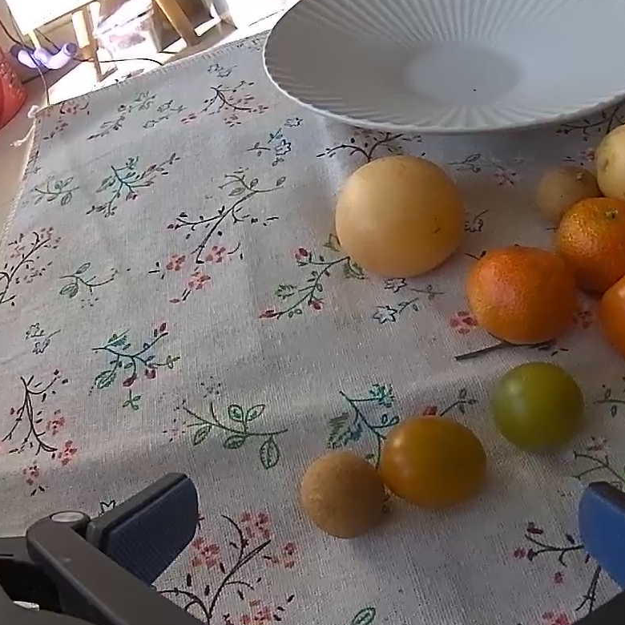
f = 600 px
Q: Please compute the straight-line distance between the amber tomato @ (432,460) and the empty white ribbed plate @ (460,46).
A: Straight line: 26.4 cm.
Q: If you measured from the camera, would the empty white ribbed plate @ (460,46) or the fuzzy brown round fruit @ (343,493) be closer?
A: the fuzzy brown round fruit
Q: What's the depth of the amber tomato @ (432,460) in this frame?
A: 17.0 cm.
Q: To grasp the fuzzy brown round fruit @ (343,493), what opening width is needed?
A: It's about 2.5 cm across.
